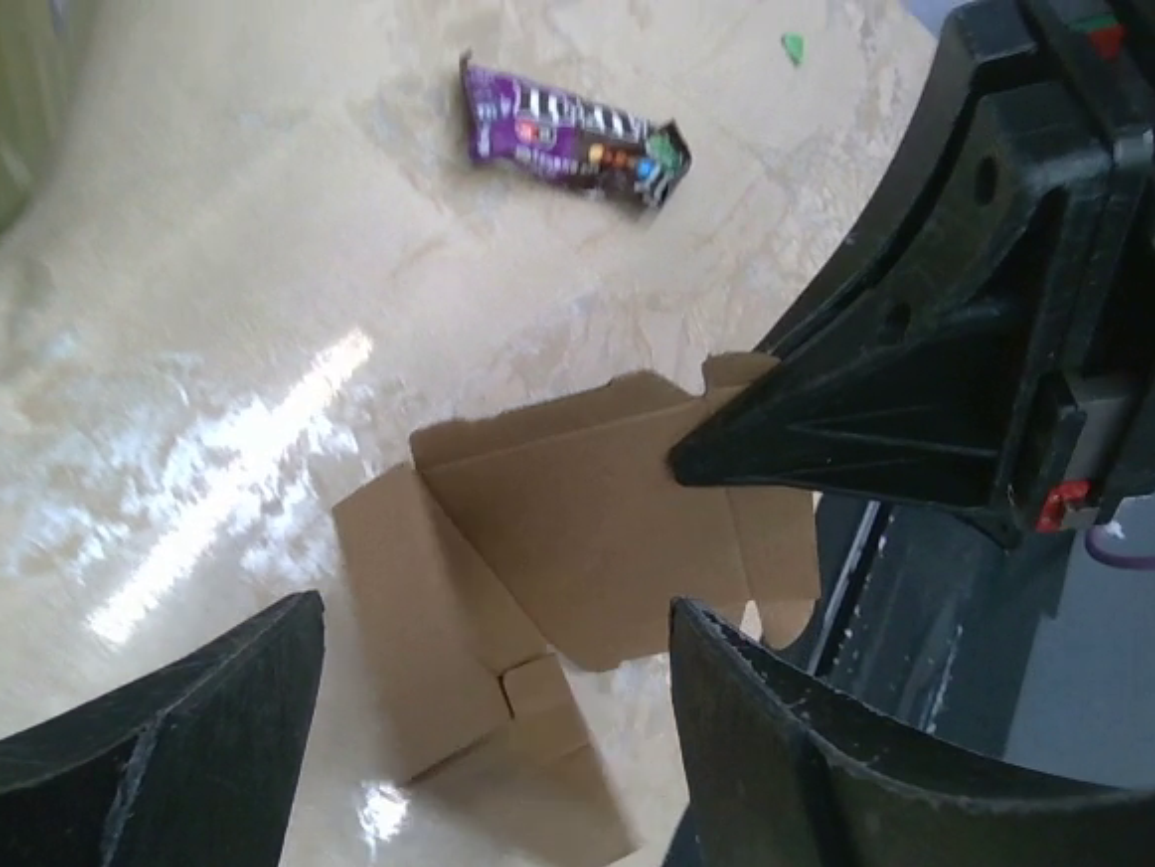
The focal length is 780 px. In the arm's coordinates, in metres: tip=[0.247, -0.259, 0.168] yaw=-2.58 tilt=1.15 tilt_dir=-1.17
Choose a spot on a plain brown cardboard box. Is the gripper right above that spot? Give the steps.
Plain brown cardboard box: pixel (537, 531)
Going straight down, the gripper lands at: (356, 658)
Offset right in the picture ≈ 0.036 m
Offset up in the picture ≈ 0.033 m
Picture right, in the arm's axes = (cos(yaw), sin(yaw)) = (cos(-2.58), sin(-2.58)) = (-0.846, -0.533)
Picture up, in the arm's axes = (-sin(yaw), cos(yaw)) = (0.533, -0.846)
Move = offset right × picture right + offset up × picture up = 0.036 × (-0.846, -0.533) + 0.033 × (0.533, -0.846) = (-0.013, -0.047) m
New position = tip + move = (0.247, -0.259) + (-0.013, -0.047) = (0.234, -0.306) m
Length of the move = √((-0.013)² + (-0.047)²) = 0.049 m
Lined up (within 0.02 m)? 0.049 ≥ 0.02, so no
